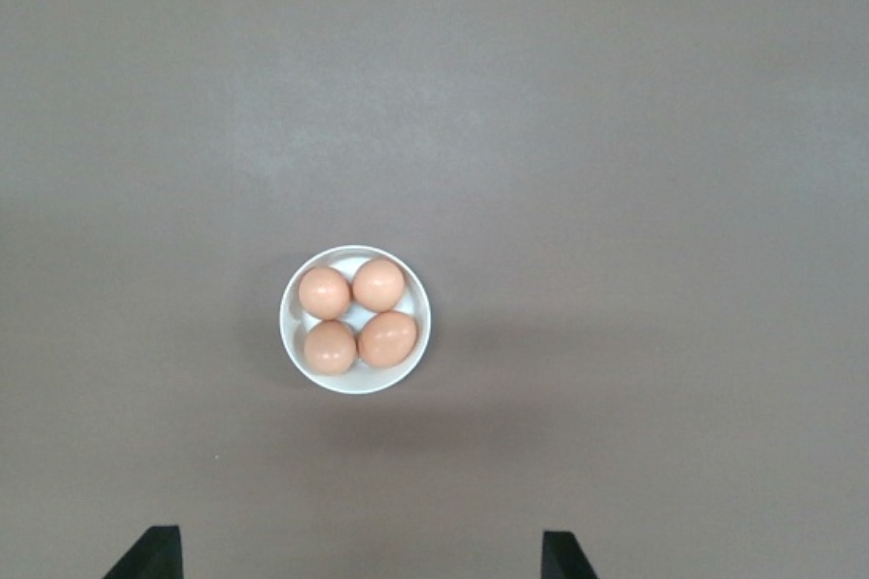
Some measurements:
1. For the bowl, is its width over 6 cm?
[1] Yes
[2] No
[1]
2. Along the viewing direction, how far away is the tan egg near (x=388, y=337)?
[1] 28.8 cm
[2] 49.1 cm
[2]
3. What's the tan egg near (x=388, y=337)'s width?
[1] 11.0 cm
[2] 23.4 cm
[3] 5.2 cm
[4] 2.4 cm
[3]
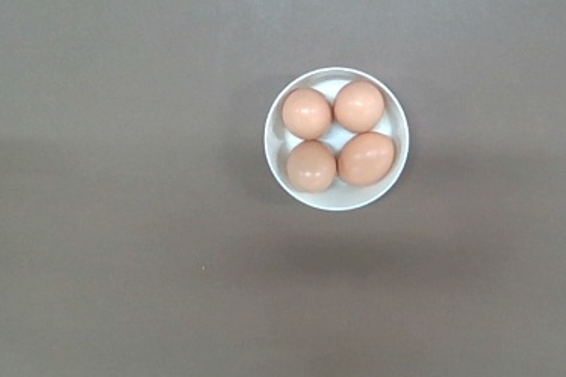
4. Along the viewing direction, how far away is the bowl?
[1] 181.3 cm
[2] 26.7 cm
[3] 95.8 cm
[4] 50.6 cm
[4]
